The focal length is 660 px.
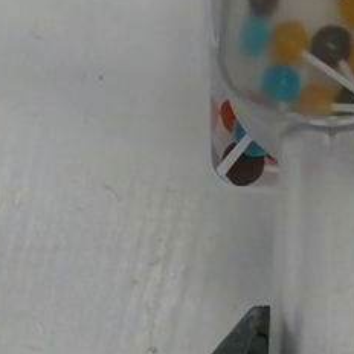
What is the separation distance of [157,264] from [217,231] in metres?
0.023

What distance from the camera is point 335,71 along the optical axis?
156mm

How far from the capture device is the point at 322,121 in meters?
0.152

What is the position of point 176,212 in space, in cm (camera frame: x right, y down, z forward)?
(0.1, 1.2, 22.9)

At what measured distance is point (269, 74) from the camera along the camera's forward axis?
0.161m

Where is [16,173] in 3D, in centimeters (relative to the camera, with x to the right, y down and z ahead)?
(-5.1, 0.0, 23.6)

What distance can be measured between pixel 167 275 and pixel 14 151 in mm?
64

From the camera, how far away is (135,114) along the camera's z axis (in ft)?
0.764

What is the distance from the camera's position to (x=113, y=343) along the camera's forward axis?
230 mm

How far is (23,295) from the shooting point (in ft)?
0.768

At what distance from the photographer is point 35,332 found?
23.3 centimetres

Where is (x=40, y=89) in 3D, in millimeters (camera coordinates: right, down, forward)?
(-42, -28, 237)

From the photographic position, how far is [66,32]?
0.237 meters

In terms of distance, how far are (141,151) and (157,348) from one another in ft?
0.219

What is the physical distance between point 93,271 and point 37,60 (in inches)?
2.82

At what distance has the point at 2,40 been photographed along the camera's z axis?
239 millimetres

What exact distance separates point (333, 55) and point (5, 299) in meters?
0.140
